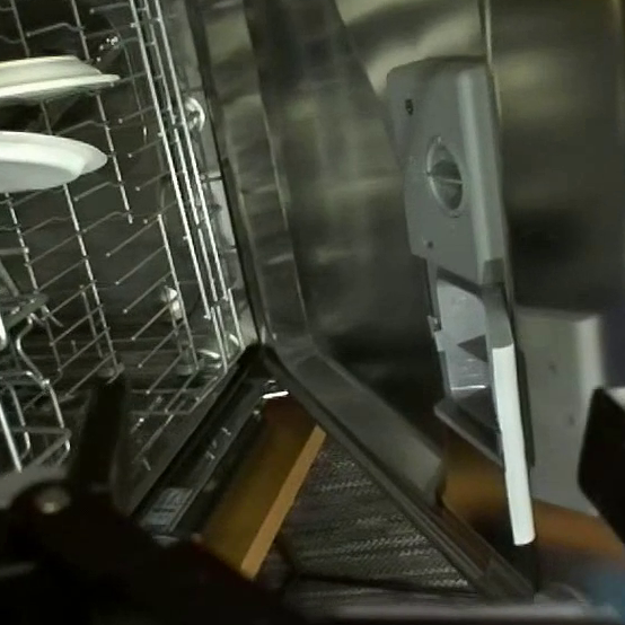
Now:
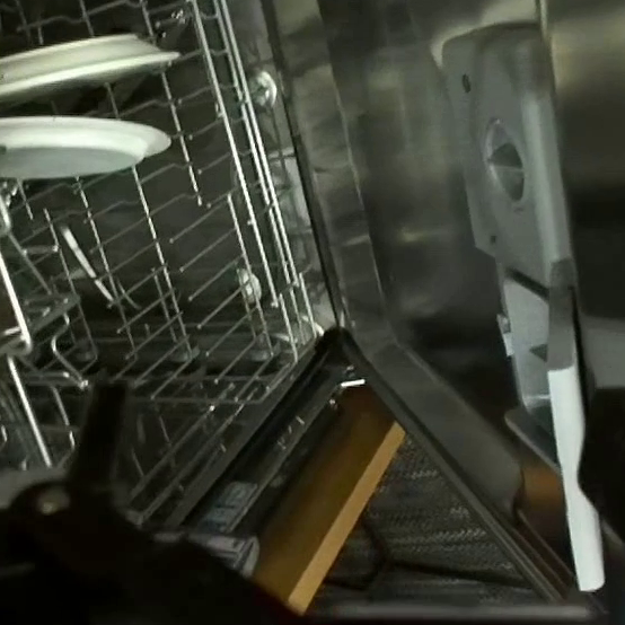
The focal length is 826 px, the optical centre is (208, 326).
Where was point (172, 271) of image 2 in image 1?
[101, 287]
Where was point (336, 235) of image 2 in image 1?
[260, 254]
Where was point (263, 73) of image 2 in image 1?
[191, 100]
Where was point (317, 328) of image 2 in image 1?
[239, 344]
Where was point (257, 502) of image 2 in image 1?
[193, 506]
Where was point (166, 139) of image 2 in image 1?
[102, 157]
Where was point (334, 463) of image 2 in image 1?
[260, 469]
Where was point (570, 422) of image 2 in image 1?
[509, 399]
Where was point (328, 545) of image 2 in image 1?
[257, 547]
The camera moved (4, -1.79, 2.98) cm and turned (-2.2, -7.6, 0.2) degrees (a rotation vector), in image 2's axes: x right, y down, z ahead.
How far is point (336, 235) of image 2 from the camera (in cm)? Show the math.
In image 1: (260, 254)
Lens distortion: small
Without the rotation = (260, 254) rotated by (2.2, 7.6, -0.2) degrees = (372, 220)
Parallax in x = 372 - 336 = 36 px
Pixels from centre = 372 - 208 = 164 px
Depth = (focal length · move right - pixels from centre · move ahead) / parallax = (826 · 4 - 164 · 2.98) / 36 = (3304 - 488.72) / 36 = 2815.28 / 36 = 78.2 cm
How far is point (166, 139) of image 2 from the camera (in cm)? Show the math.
In image 1: (102, 157)
Lens distortion: small
Without the rotation = (102, 157) rotated by (2.2, 7.6, -0.2) degrees = (211, 125)
Parallax in x = 211 - 166 = 45 px
Pixels from centre = 211 - 208 = 3 px
Depth = (focal length · move right - pixels from centre · move ahead) / parallax = (826 · 4 - 3 · 2.98) / 45 = (3304 - 8.94) / 45 = 3295.06 / 45 = 73.2 cm
